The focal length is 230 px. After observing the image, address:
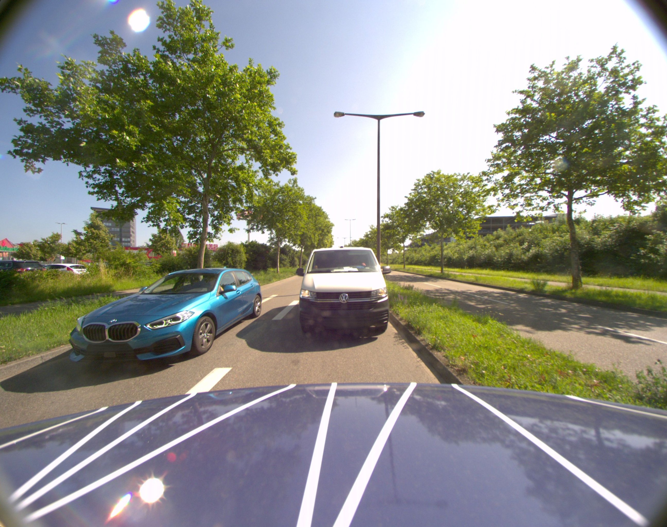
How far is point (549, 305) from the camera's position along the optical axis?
9.27m

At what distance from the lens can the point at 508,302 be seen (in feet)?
32.0

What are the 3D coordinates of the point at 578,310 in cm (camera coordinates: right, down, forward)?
(866, 159, 831)

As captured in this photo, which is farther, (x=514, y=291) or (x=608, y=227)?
(x=608, y=227)

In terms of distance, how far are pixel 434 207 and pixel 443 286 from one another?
13.2 m

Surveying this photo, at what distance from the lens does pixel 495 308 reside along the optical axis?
8.57m

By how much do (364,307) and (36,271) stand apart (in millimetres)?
21594

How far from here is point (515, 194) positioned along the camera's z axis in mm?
14333

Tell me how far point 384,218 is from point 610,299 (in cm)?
3318

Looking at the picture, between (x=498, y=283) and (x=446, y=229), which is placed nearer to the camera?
(x=498, y=283)

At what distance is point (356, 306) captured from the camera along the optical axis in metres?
4.44

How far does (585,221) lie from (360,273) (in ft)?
120

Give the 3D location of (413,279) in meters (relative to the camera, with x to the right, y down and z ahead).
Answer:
(7.15, 1.25, 21.30)

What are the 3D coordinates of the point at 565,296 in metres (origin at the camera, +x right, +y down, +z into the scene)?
(9.88, 1.30, 10.02)

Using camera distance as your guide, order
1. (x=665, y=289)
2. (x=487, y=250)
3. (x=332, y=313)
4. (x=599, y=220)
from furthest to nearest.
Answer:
(x=487, y=250)
(x=599, y=220)
(x=665, y=289)
(x=332, y=313)

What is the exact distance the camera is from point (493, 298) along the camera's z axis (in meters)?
10.9

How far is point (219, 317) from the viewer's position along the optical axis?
4.63m

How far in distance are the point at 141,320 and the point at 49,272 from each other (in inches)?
824

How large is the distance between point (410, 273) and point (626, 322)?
2423 cm

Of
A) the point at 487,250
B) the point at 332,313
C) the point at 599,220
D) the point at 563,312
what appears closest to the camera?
the point at 332,313

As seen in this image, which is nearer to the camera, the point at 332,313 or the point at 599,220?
the point at 332,313

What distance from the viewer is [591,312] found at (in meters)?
8.09

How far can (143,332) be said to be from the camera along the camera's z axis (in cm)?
329
